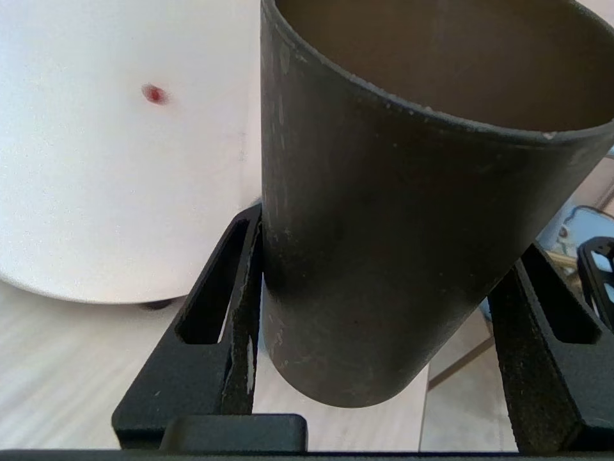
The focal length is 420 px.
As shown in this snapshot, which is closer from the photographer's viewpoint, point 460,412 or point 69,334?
point 69,334

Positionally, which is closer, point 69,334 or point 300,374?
point 300,374

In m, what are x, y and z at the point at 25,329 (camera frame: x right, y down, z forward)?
(-0.163, 0.058, 0.247)

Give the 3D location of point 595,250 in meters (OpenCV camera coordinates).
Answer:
(0.352, 0.024, 0.477)

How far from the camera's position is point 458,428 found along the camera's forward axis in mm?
1023

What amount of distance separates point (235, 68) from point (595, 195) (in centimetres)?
128.2

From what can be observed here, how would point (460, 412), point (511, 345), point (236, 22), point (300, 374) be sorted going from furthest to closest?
point (460, 412) → point (236, 22) → point (300, 374) → point (511, 345)

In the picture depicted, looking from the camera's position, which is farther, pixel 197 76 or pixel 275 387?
pixel 275 387

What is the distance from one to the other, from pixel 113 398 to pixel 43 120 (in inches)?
5.67

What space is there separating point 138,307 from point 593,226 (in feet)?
3.79

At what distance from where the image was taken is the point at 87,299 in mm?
255

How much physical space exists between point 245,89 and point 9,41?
98 millimetres

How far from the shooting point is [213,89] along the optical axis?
0.20 meters

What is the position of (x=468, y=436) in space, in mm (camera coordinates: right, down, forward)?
(412, 524, 1013)

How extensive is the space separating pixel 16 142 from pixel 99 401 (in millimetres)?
137

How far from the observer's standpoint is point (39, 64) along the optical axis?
18.0 centimetres

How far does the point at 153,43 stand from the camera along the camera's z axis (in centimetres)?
17.8

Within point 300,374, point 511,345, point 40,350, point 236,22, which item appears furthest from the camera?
point 40,350

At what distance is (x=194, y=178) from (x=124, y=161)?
0.116 ft

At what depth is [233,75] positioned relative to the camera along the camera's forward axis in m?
0.20

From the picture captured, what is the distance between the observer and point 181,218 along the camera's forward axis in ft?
0.79

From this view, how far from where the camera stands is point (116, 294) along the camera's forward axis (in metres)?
0.26

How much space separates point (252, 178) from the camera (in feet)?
0.85
